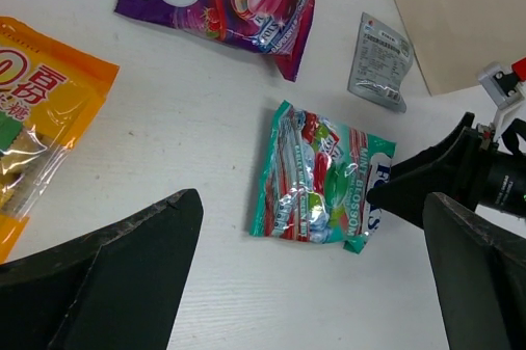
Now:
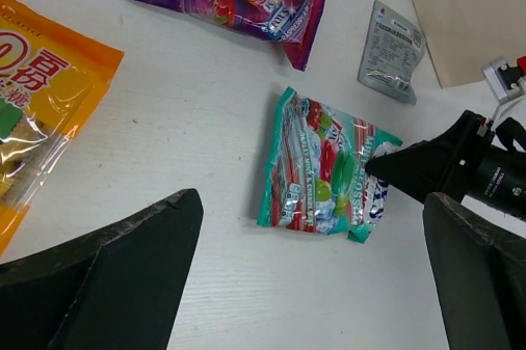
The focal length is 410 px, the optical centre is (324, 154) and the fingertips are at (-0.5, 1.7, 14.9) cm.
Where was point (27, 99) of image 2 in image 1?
[26, 112]
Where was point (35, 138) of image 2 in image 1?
[35, 150]
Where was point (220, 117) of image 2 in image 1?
[215, 129]
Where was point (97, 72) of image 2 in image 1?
[93, 85]
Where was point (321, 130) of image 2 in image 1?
[316, 143]
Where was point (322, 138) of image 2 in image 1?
[316, 151]
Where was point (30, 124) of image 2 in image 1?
[30, 136]
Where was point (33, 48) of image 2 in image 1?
[33, 64]
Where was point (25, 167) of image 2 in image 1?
[25, 178]
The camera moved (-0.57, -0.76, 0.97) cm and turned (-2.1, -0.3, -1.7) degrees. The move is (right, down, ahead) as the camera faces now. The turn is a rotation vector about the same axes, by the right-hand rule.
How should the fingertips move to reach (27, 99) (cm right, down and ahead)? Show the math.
In image 1: (26, 112)
Lens distortion: small
With the camera's turn undone = (26, 112) rotated by (2.1, 0.3, 1.7) degrees = (29, 88)
Parallax in y = 88 − 99 = -11 px
Pixels from centre = 88 − 154 = -66 px
Depth = (focal length × move down − pixels from centre × move ahead) / parallax = (410 × (-0.76) − (-66) × 0.97) / (-11) = (-311.6 − (-64.02)) / (-11) = -247.58 / (-11) = 22.5 cm
Right of the camera ≈ -16.6 cm
Down from the camera ≈ -3.1 cm
Offset = (right, down, depth) − fingertips = (-16.6, -3.1, 22.5) − (-0.5, 1.7, 14.9) = (-16.1, -4.8, 7.6) cm
Would closing now pinch that exact spot? no
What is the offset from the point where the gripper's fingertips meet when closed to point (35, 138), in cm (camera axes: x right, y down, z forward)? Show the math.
In image 1: (35, 150)
Lens distortion: small
With the camera's turn undone = (35, 150) rotated by (2.1, 0.3, 1.7) degrees = (38, 126)
Parallax in y = 126 − 138 = -12 px
Pixels from centre = 126 − 154 = -28 px
Depth = (focal length × move down − pixels from centre × move ahead) / parallax = (410 × (-0.76) − (-28) × 0.97) / (-12) = (-311.6 − (-27.16)) / (-12) = -284.44 / (-12) = 23.7 cm
Right of the camera ≈ -16.9 cm
Down from the camera ≈ -0.9 cm
Offset = (right, down, depth) − fingertips = (-16.9, -0.9, 23.7) − (-0.5, 1.7, 14.9) = (-16.4, -2.6, 8.8) cm
Would closing now pinch that exact spot? no
